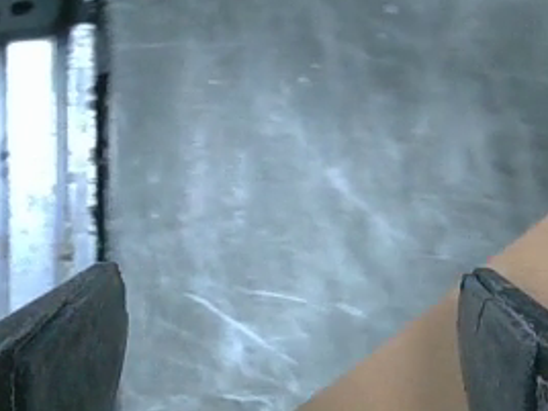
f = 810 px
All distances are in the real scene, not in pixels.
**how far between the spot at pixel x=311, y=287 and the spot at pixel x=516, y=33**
~12.6 cm

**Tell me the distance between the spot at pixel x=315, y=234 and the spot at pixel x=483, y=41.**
Around 9.9 cm, point to point.

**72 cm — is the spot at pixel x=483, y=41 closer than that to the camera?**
Yes

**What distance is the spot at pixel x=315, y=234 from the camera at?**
It's roughly 31.8 cm from the lens.

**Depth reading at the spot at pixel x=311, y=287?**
Roughly 31.8 cm.

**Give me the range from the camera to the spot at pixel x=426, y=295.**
Somewhere near 30.7 cm.

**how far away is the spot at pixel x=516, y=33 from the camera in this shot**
About 30.1 cm.

